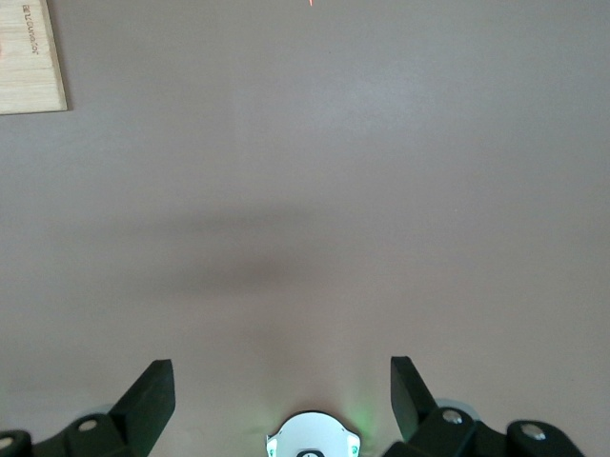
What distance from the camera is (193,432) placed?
756mm

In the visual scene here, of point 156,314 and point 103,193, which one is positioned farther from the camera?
point 156,314

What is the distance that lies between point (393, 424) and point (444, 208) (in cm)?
44.3

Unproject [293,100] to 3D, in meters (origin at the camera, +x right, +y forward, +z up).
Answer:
(-0.024, 0.604, 0.213)

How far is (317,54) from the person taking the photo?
1.927 feet

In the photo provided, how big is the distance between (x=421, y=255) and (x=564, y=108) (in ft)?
1.08

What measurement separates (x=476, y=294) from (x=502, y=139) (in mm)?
275

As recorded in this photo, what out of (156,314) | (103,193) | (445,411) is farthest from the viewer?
(156,314)

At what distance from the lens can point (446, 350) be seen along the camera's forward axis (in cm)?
69.5

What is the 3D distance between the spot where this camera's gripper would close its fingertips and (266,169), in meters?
0.50

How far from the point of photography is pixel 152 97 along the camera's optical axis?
61.1cm

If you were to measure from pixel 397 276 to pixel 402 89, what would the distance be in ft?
1.05

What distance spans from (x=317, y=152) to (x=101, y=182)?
384mm

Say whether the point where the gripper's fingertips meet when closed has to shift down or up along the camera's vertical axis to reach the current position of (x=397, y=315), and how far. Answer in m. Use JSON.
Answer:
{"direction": "down", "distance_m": 0.099}

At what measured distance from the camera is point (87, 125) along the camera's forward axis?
0.62m

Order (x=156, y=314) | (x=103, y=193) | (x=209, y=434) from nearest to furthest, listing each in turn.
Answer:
(x=103, y=193)
(x=156, y=314)
(x=209, y=434)

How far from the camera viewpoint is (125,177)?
2.107 ft

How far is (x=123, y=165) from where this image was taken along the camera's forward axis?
63.8cm

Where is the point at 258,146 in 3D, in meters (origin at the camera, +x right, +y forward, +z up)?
(-0.082, 0.623, 0.142)

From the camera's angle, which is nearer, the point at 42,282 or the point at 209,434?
the point at 42,282

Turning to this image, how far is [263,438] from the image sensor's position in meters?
0.75

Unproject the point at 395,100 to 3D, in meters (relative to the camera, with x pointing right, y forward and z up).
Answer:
(0.143, 0.599, 0.211)

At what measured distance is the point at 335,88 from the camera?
0.60 meters

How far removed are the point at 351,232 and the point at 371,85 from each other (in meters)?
0.25

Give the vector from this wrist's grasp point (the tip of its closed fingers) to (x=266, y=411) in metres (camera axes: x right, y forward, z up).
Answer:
(-0.072, 0.575, -0.307)

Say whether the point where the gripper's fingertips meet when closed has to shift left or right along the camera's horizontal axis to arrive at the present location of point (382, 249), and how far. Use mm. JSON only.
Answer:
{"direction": "right", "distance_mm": 144}

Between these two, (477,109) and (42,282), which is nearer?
(477,109)
